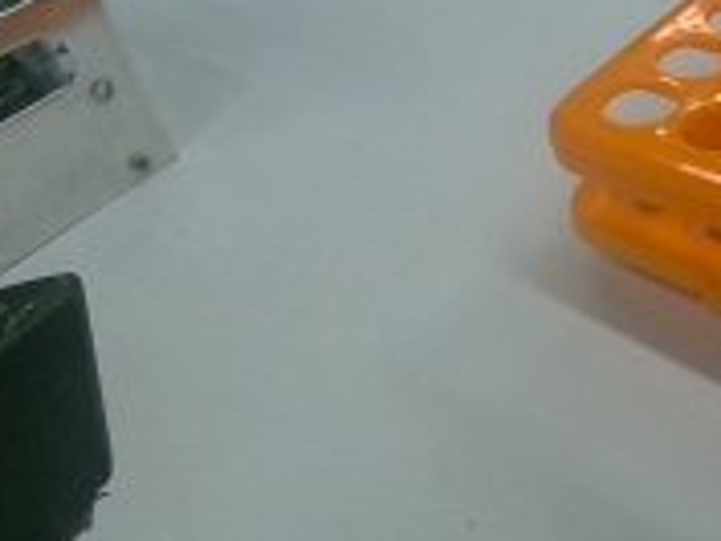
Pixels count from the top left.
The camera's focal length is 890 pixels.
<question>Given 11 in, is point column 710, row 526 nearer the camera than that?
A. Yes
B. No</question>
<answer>A</answer>
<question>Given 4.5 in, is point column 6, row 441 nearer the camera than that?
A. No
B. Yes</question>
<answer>B</answer>
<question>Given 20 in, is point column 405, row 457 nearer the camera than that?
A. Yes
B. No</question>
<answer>A</answer>
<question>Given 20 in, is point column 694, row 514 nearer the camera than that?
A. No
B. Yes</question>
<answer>B</answer>
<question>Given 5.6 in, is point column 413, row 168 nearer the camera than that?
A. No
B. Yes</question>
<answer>A</answer>
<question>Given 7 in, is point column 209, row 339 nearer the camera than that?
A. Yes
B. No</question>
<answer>B</answer>
